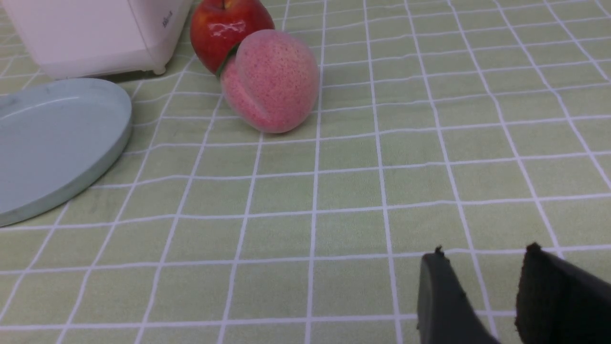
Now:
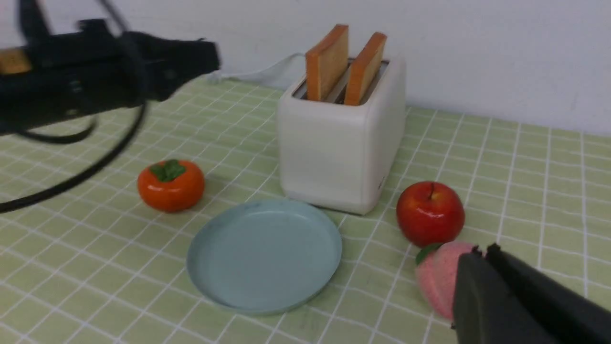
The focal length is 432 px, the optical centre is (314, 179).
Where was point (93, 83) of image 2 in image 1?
moved
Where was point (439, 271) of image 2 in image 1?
[243, 70]
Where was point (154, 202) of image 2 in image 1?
out of view
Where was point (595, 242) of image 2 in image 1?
[422, 21]
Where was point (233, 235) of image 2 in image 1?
out of view
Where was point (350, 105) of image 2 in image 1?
out of view
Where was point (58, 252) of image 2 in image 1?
out of view
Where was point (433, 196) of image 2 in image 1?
[226, 4]
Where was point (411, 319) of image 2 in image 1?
[237, 152]
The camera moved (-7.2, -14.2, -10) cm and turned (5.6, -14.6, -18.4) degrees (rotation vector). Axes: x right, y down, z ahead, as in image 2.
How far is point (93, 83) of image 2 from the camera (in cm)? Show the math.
Same point in image 1: it moved, so can't triangulate
Depth by eye ≈ 32.7 cm
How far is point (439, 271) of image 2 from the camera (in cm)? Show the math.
Same point in image 1: (243, 70)
Lens distortion: small
Corrected for the turn = (243, 70) rotated by (-5.6, 14.6, 18.4) degrees = (383, 114)
Shift in y = 114 - 271 = -157 px
Pixels from centre = 114 - 179 = -65 px
Depth = (focal length × move down - pixels from centre × move ahead) / shift = (432 × (-14.2) - (-65) × (-10)) / (-157) = (-6134.4 - 650) / (-157) = -6784.4 / (-157) = 43.2 cm
